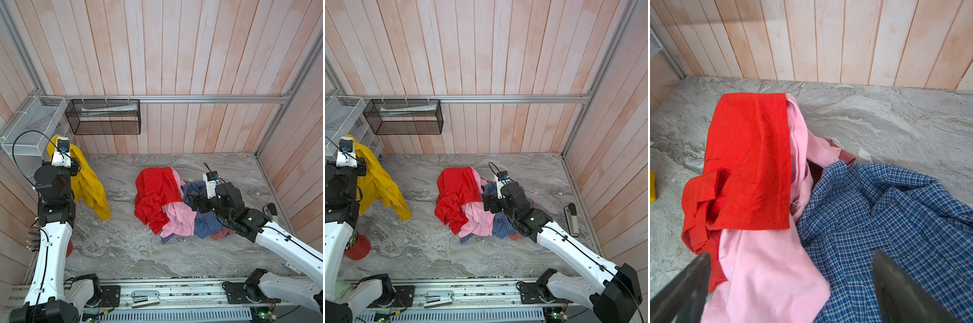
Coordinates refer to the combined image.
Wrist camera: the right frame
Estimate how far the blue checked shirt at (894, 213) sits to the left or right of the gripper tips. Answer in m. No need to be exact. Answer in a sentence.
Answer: The left/right gap between the gripper fingers and the blue checked shirt at (894, 213) measures 0.14 m right.
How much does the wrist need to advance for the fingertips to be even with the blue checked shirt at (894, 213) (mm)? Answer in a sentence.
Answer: The gripper's remaining advance to be level with the blue checked shirt at (894, 213) is 117 mm.
